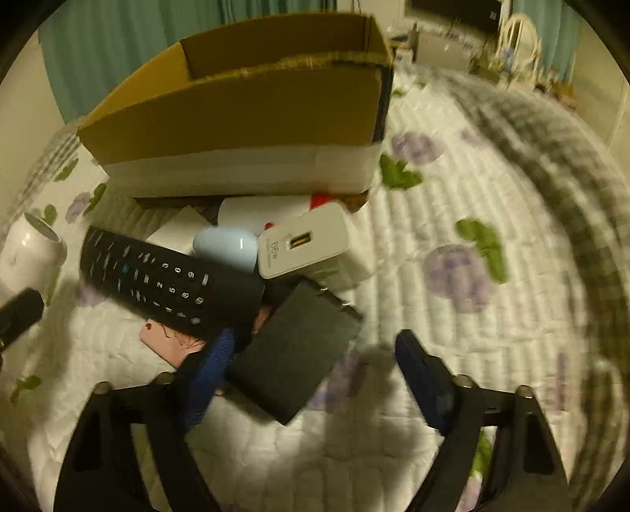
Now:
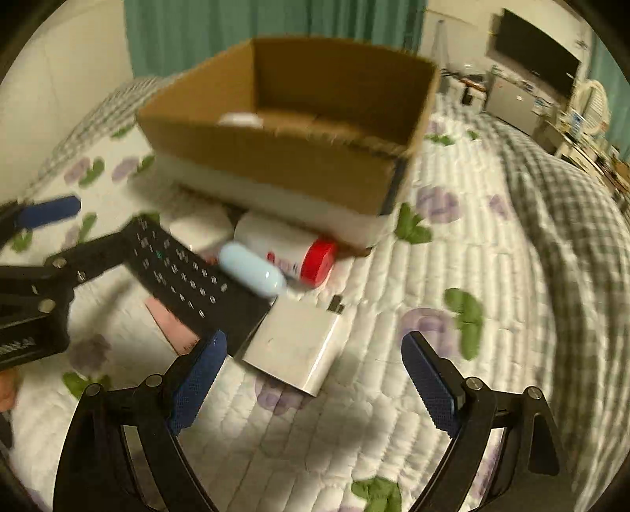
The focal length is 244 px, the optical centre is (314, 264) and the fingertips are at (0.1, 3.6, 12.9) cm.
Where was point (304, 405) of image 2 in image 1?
[358, 388]
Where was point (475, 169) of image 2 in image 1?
[435, 111]
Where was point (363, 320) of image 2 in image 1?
[385, 279]
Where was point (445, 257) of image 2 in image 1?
[442, 194]
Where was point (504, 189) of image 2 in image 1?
[469, 123]
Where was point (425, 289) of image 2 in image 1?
[435, 229]
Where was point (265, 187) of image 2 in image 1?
[239, 153]
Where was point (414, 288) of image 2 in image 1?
[424, 232]
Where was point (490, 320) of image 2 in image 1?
[506, 241]
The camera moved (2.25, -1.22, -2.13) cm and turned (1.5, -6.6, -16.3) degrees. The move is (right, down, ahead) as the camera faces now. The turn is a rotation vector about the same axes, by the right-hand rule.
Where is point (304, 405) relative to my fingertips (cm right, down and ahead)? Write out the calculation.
In image 1: (358, 388)
Lens distortion: large, but it mostly cancels out here
Corrected for the turn = (358, 388) rotated by (-1.5, 6.6, 16.3) degrees = (349, 410)
Shift in x = 349 - 304 = 45 px
Pixels from centre = 349 - 314 = 35 px
Depth = (focal length * move right - pixels from centre * move ahead) / shift = (244 * 2.25 - 35 * (-2.13)) / 45 = (549 - (-74.55)) / 45 = 623.55 / 45 = 13.9 cm
Right of the camera: about -0.6 cm
Down from the camera: about 9.1 cm
From the fingertips = (right, down, depth) - fingertips = (-0.6, 9.1, 13.9) - (0.1, 3.6, 12.9) = (-0.7, 5.5, 1.0) cm
Between the fingers? no
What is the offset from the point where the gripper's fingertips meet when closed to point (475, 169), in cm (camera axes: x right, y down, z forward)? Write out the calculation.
In image 1: (435, 111)
Lens distortion: too large to triangulate
Estimated depth: about 21.9 cm
Right of the camera: about 18.4 cm
Down from the camera: about -11.0 cm
From the fingertips = (right, down, depth) - fingertips = (18.4, -11.0, 21.9) - (0.1, 3.6, 12.9) = (18.3, -14.6, 9.0) cm
Between the fingers? no
